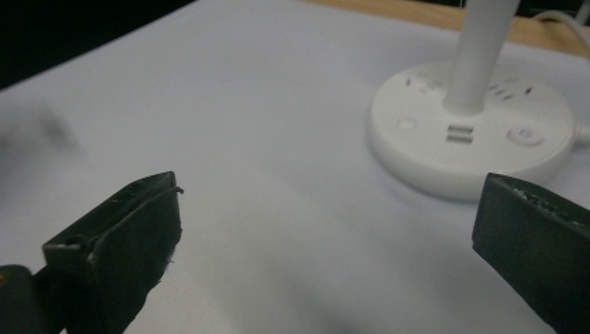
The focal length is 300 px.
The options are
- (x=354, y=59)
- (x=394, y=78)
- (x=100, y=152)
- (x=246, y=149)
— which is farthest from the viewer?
(x=354, y=59)

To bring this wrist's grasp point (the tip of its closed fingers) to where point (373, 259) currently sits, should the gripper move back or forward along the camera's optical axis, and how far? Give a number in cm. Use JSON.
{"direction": "forward", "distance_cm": 5.4}

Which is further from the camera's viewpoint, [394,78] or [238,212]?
[394,78]

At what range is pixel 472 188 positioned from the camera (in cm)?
16.3

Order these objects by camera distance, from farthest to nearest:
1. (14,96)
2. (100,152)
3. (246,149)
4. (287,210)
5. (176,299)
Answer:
(14,96) > (100,152) > (246,149) > (287,210) > (176,299)

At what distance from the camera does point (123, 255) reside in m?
0.063

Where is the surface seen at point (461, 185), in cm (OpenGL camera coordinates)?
(9.1, -1.0, -16.4)

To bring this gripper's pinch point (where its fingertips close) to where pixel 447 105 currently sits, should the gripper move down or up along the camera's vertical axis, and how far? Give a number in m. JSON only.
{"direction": "up", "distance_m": 0.045}

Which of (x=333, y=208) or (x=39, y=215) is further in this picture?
(x=39, y=215)

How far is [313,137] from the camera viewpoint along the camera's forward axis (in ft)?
0.788

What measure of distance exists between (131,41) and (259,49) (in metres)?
0.222

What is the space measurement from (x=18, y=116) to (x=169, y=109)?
0.196 meters

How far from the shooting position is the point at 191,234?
198 millimetres

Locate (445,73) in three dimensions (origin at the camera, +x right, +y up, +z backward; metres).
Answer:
(0.109, 0.067, -0.216)

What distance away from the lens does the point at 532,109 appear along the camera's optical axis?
18.0 cm

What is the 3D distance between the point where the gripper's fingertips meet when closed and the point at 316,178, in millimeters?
100

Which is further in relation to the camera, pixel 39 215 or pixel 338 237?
pixel 39 215

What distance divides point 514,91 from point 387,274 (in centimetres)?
14.5

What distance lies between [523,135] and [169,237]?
0.186 meters

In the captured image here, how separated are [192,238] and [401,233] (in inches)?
5.10

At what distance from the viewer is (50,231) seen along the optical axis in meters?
0.220

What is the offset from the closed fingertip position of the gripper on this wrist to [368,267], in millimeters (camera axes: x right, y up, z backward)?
(31, -48, -52)

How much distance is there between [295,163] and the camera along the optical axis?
0.736ft

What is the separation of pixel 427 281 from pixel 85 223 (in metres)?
0.152

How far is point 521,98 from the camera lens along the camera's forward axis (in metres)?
0.189

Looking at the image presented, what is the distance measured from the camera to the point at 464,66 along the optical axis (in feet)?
0.549

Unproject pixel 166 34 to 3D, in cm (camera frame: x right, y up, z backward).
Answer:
(-18.6, 19.2, -43.6)
